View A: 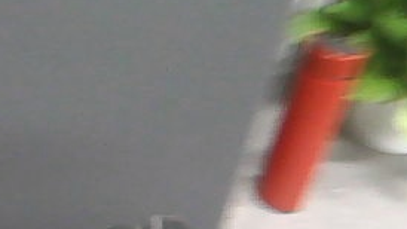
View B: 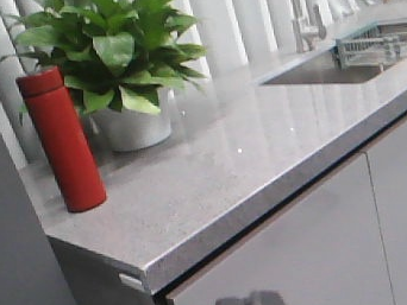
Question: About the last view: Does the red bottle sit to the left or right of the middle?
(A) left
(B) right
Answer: A

